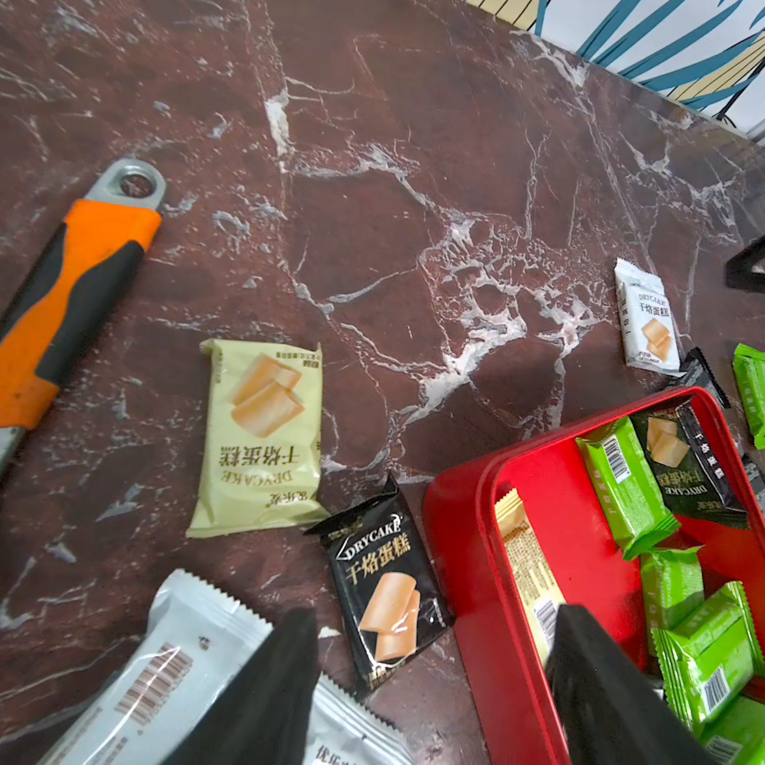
Q1. Sweeping the green packet seen at (x=642, y=521) away from the black packet seen at (x=370, y=537) means moving it which way in the image, right or left?
A1. Right.

Q2. Would moving the black packet seen at (x=370, y=537) a bit to the left, as the camera sees it, bring it sideways closer to the green packet seen at (x=642, y=521)?
A2. No.

Q3. If an ultrasonic sensor beside the lens pinged both, which echo would return last: the green packet seen at (x=642, y=521) or the cream packet seen at (x=264, y=407)?
A3. The green packet.

